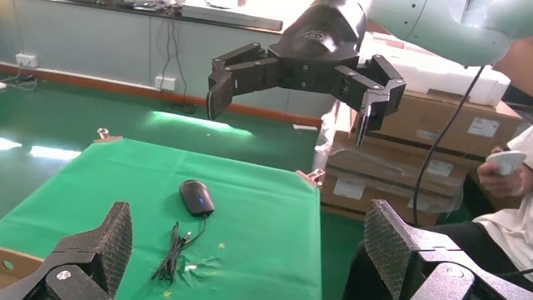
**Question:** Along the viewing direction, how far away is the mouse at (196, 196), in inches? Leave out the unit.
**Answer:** 29.7

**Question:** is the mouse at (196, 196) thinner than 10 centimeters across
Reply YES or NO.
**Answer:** YES.

